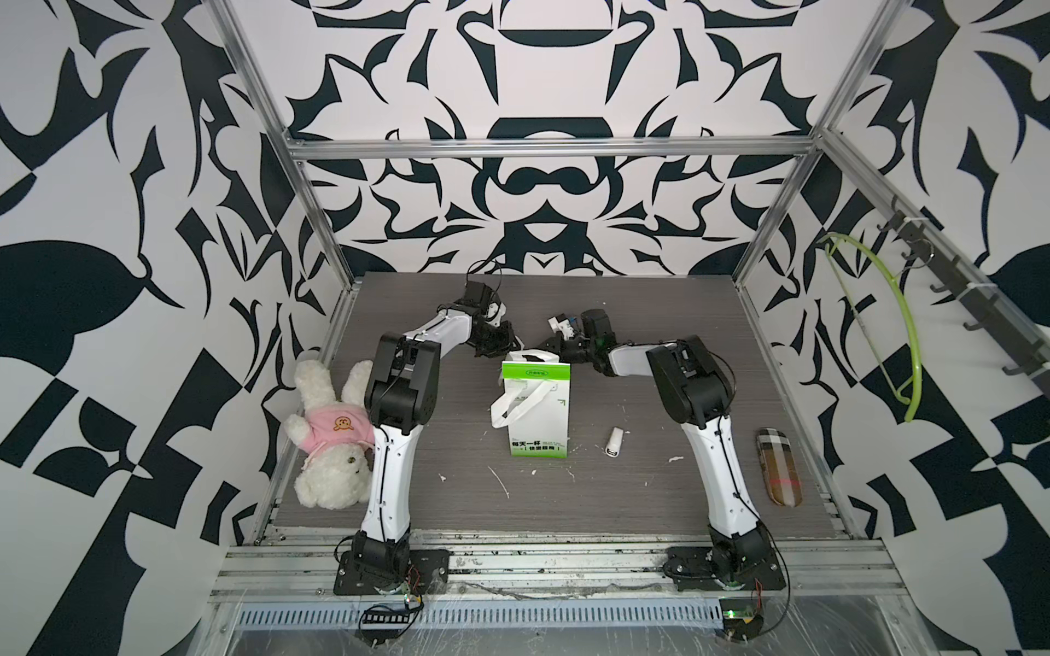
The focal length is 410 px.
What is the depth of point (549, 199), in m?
1.08
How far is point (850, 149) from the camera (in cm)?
84.9
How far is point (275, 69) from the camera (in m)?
0.83
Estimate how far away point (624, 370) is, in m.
0.83
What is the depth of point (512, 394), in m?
0.70
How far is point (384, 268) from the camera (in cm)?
122.9
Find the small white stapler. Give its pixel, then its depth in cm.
(611, 450), 88.7 cm
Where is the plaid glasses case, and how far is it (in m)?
(779, 462), 0.851 m
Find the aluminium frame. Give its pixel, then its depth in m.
(816, 146), 0.922 m
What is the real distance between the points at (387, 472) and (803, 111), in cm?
110.7
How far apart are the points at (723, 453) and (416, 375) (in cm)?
48.9
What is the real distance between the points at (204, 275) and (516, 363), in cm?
56.7
